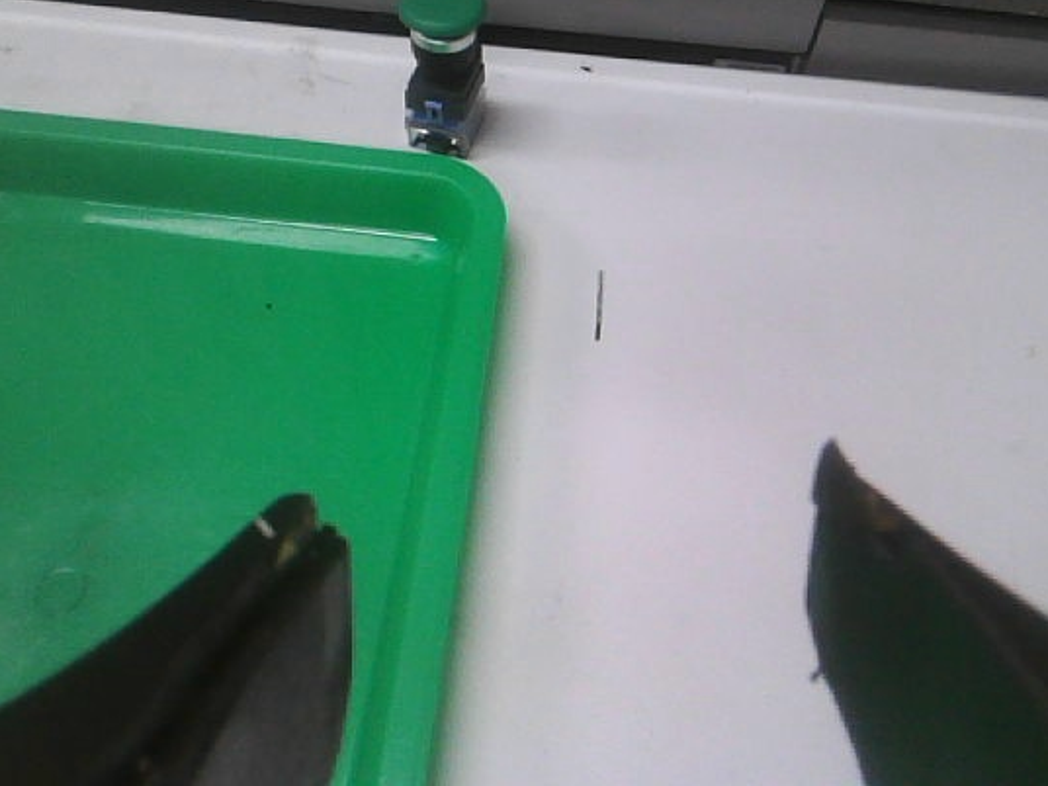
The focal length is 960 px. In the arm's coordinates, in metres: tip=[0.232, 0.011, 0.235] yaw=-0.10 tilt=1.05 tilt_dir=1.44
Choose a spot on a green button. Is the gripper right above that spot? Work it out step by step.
Green button: pixel (438, 4)
Going straight down, the gripper lands: below the picture
Gap right in the picture ≈ -0.045 m
Gap up in the picture ≈ 0.313 m
Picture right, in the arm's axes = (cos(yaw), sin(yaw)) = (cos(-0.10), sin(-0.10)) = (0.995, -0.100)
Picture up, in the arm's axes = (-sin(yaw), cos(yaw)) = (0.100, 0.995)
Move = gap right × picture right + gap up × picture up = -0.045 × (0.995, -0.100) + 0.313 × (0.100, 0.995) = (-0.013, 0.316) m
New position = tip + move = (0.232, 0.011) + (-0.013, 0.316) = (0.219, 0.327) m
Length of the move = √((-0.013)² + 0.316²) = 0.316 m
Lined up (within 0.02 m)? 0.316 ≥ 0.02, so no
